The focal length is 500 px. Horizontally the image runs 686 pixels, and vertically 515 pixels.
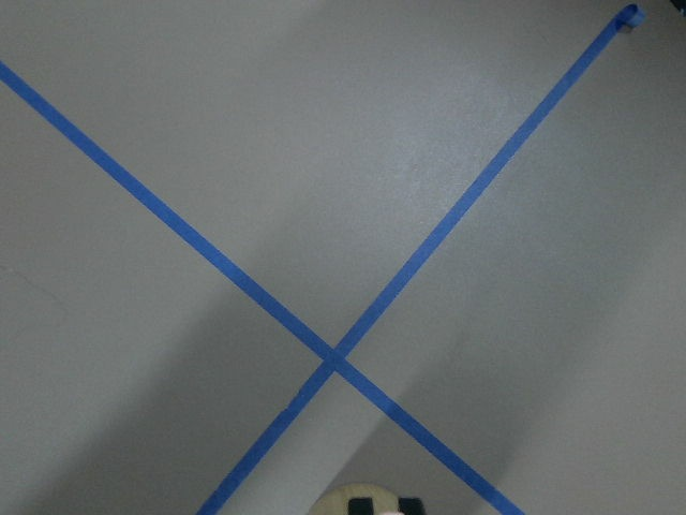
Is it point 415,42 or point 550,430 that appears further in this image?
point 415,42

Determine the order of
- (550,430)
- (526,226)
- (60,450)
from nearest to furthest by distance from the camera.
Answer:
1. (60,450)
2. (550,430)
3. (526,226)

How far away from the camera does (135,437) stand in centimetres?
31.5

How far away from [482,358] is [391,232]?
0.353 ft

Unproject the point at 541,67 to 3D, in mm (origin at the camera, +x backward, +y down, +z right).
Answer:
(-389, -148, 155)

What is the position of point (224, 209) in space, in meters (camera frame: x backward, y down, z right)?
(-0.347, -0.032, -0.084)

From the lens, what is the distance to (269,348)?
13.06 inches

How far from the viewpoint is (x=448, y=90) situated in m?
0.379

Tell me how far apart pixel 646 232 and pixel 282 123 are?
28.2 cm

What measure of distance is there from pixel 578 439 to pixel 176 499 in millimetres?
266

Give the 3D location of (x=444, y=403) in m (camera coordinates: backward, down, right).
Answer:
(-0.333, 0.099, 0.067)

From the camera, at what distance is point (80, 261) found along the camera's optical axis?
333 mm

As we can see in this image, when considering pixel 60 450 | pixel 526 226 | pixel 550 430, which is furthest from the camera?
pixel 526 226

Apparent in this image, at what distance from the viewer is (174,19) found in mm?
372

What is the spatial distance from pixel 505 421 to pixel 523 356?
0.149 feet

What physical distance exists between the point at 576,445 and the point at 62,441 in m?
0.335

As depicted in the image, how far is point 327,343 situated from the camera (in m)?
0.335

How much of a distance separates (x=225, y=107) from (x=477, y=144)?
18.8 cm

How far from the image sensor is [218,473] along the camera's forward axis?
0.314 metres

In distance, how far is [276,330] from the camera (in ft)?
1.096

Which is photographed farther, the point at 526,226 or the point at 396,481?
the point at 526,226

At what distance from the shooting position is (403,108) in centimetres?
37.3
